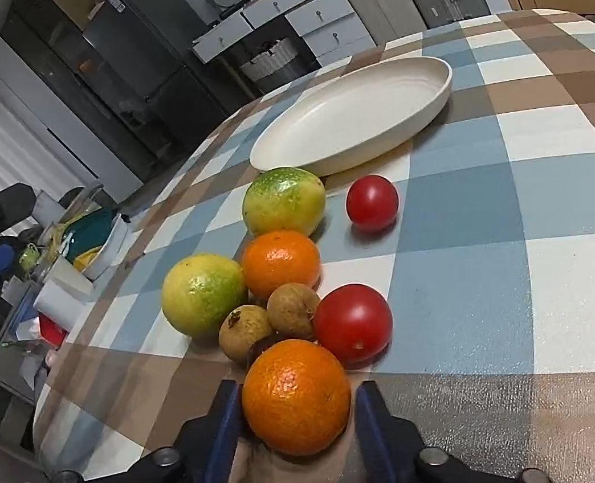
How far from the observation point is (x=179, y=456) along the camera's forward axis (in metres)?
0.070

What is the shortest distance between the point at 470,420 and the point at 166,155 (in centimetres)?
392.4

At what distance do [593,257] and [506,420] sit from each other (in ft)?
0.292

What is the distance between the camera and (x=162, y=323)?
0.939 feet

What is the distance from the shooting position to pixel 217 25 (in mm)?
2128

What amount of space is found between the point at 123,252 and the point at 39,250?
4.935ft

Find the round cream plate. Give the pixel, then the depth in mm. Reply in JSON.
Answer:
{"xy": [355, 122], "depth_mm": 353}

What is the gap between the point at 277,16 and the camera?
6.526 feet

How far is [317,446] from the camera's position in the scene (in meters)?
0.114

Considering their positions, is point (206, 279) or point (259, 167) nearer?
point (206, 279)

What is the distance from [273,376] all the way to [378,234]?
125 mm

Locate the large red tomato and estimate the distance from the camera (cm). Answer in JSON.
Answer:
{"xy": [353, 323], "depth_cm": 14.2}

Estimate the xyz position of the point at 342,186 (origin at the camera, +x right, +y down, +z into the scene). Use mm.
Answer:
(36, -45, 279)

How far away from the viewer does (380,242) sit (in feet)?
0.682

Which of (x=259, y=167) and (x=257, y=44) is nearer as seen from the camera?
(x=259, y=167)

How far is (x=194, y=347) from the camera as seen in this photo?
235 millimetres

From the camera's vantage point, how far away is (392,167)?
0.850ft

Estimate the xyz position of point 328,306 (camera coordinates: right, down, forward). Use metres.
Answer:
(0.014, 0.028, 0.151)

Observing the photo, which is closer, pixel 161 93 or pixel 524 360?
pixel 524 360
